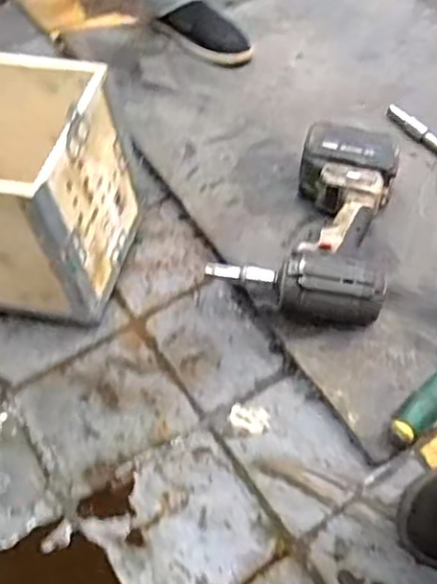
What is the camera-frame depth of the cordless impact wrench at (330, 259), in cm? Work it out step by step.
Edges: (315, 122), (315, 324)
Real size parallel to the image plane ≈ 24.6 cm
Size in pixels = 324 − 122 = 202 px
Focal length ≈ 640 px
Depth = focal length × real size ÷ size in pixels = 640 × 24.6 ÷ 202 = 77.9 cm
